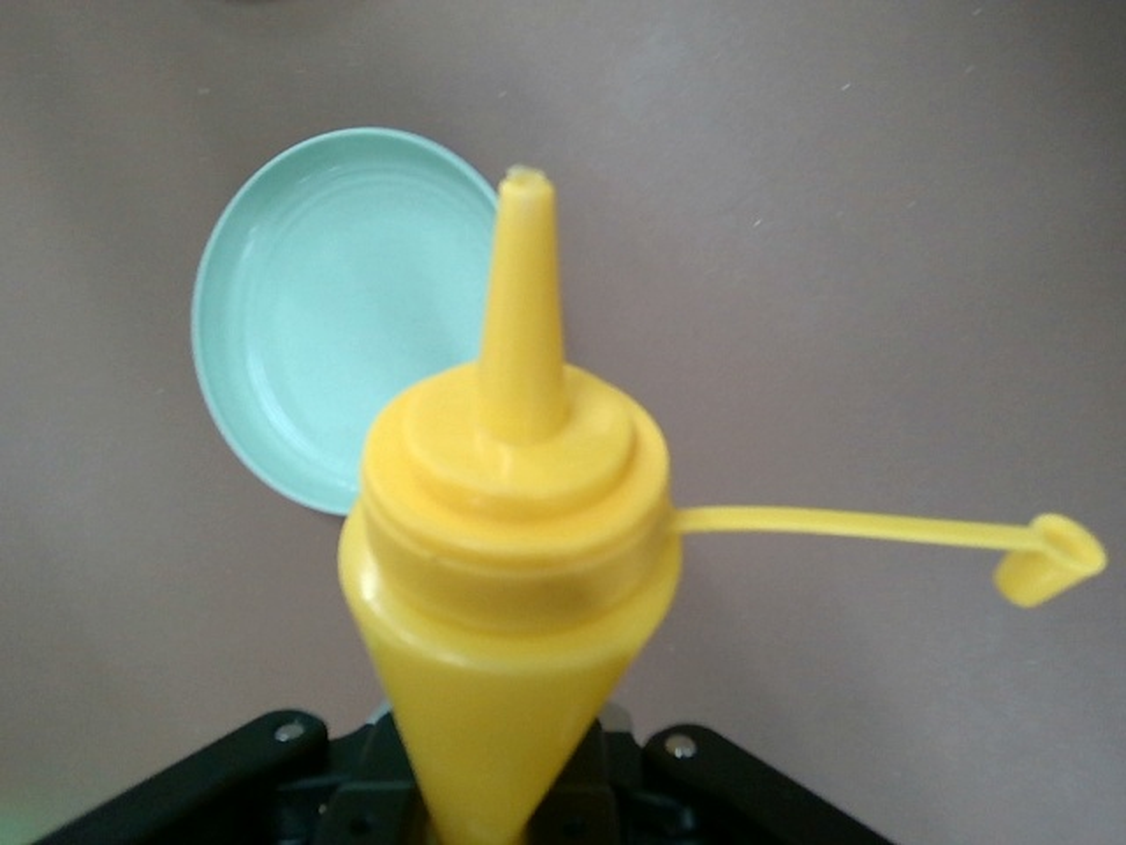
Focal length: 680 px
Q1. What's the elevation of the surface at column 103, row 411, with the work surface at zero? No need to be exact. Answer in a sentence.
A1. It's 0 mm up.

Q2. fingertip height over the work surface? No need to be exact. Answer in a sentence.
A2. The tips are 188 mm up.

